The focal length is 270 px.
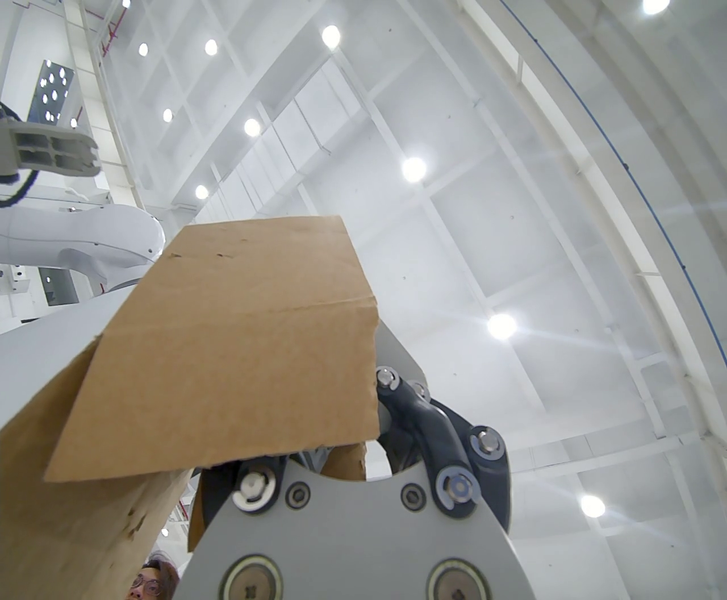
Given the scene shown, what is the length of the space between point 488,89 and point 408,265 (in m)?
2.532

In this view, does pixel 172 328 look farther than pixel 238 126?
No

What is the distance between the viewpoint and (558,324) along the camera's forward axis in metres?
3.361

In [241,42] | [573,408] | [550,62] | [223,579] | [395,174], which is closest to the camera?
[223,579]

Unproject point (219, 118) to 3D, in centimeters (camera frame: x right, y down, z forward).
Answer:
(-255.9, -359.7, 501.3)

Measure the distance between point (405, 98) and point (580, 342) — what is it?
4.027 m

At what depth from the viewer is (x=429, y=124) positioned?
3728mm

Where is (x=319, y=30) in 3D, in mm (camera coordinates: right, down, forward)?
(-544, -4421, 4090)

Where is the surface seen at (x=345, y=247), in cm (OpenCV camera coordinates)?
(-0.3, -2.3, 10.5)

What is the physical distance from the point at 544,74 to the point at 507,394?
3.969 m

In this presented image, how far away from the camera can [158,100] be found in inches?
219.97

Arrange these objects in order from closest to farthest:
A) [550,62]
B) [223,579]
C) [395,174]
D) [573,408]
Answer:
1. [223,579]
2. [550,62]
3. [573,408]
4. [395,174]

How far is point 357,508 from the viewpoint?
55 mm

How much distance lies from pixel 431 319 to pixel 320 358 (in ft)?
14.007

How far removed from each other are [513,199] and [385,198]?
5.704 feet

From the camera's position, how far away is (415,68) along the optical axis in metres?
3.648

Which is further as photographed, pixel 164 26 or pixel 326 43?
pixel 164 26

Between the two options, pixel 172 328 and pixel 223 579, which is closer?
pixel 223 579

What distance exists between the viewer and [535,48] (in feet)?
9.080

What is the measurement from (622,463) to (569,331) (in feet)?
5.561

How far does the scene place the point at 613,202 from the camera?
263.8 centimetres

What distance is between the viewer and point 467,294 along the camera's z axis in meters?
3.917

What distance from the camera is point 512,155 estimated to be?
3.432 m
